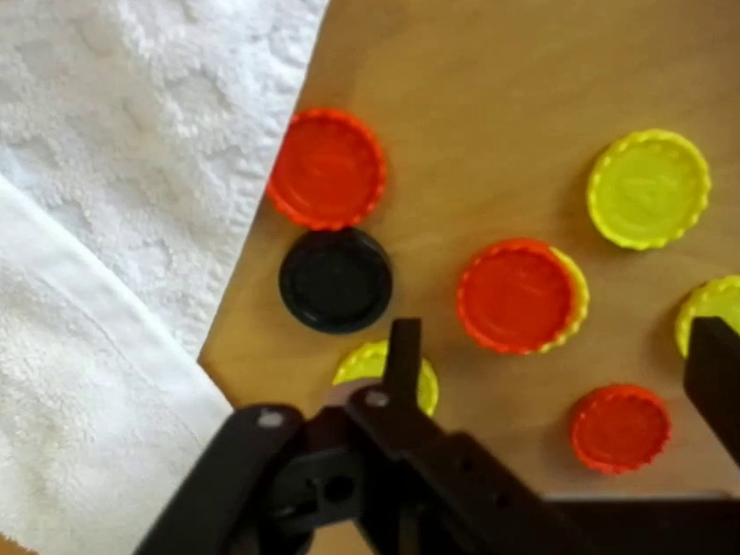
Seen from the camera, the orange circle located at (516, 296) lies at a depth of 18 centimeters.
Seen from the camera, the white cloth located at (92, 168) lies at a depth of 17 centimeters.
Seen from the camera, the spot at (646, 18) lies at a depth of 15 centimeters.
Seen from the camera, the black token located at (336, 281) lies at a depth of 18 centimeters.
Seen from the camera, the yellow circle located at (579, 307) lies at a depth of 17 centimeters.
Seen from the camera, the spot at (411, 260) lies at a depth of 18 centimeters.
